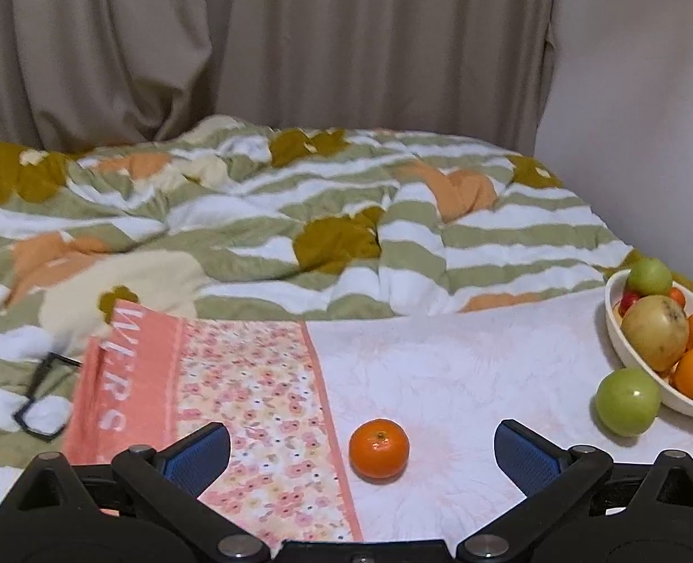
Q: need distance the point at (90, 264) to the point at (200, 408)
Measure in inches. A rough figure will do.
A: approximately 20 in
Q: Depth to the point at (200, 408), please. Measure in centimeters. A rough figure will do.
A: approximately 27 cm
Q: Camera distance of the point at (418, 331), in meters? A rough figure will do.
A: approximately 0.35 m
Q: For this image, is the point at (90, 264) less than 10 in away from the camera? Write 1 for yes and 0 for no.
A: 0
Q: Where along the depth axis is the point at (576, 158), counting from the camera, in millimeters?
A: approximately 1155 mm
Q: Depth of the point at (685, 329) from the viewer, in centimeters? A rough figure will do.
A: approximately 29 cm
